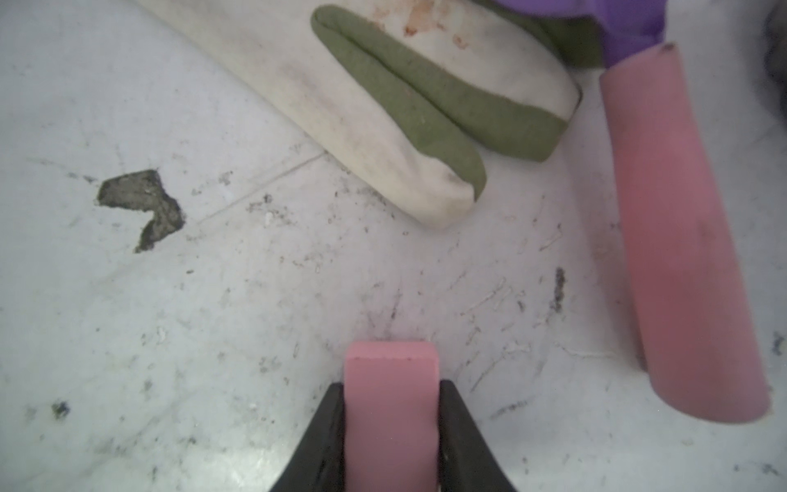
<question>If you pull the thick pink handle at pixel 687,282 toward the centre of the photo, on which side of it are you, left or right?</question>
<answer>left</answer>
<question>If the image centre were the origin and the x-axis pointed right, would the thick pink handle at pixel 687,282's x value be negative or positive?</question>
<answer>positive</answer>
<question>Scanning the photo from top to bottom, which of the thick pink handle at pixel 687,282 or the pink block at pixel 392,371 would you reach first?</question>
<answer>the thick pink handle</answer>
